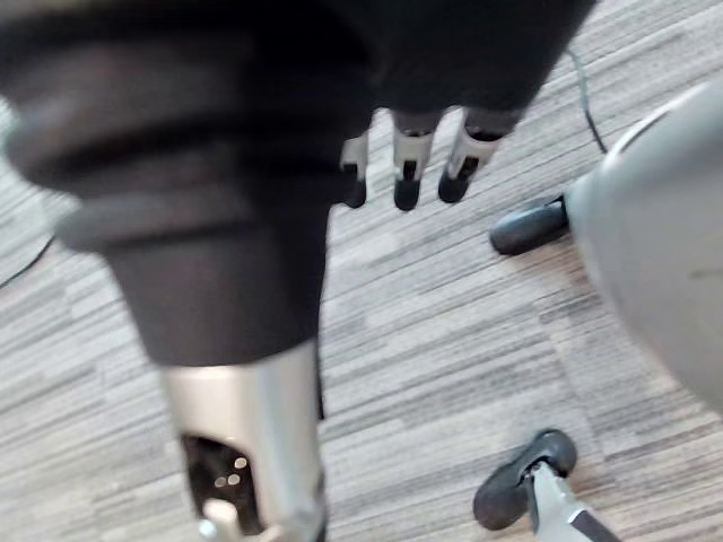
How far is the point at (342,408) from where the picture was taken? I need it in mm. 581 mm.
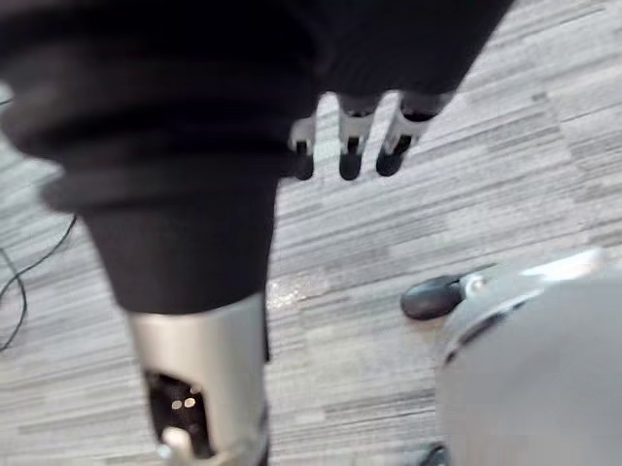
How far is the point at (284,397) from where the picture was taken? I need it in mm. 564 mm.
